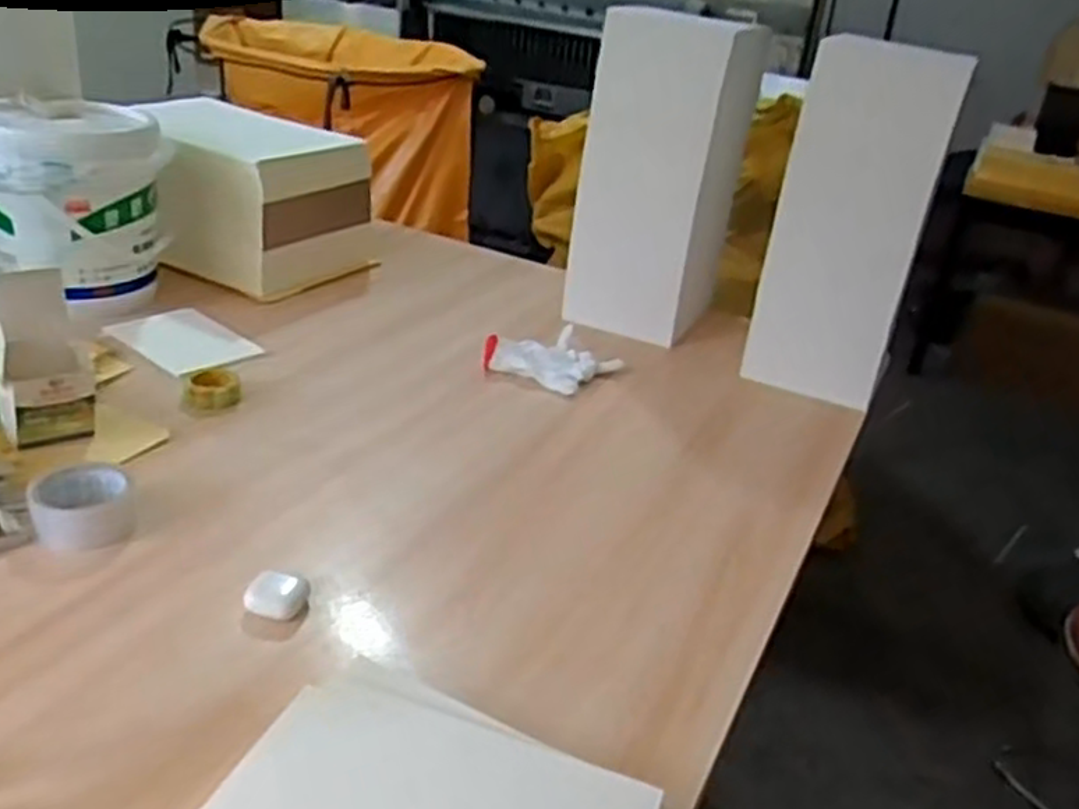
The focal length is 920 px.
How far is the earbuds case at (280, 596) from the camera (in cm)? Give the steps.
Edges: (242, 596), (309, 596)
True size ≈ 5.9 cm
Apparent size = 309 − 242 = 67 px
Distance from the camera = focal length × true size / apparent size = 920 × 5.9 / 67 = 81.0 cm
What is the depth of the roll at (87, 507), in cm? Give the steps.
Edges: (27, 506), (134, 506)
True size ≈ 10.0 cm
Apparent size = 134 − 27 = 107 px
Distance from the camera = focal length × true size / apparent size = 920 × 10.0 / 107 = 86.0 cm
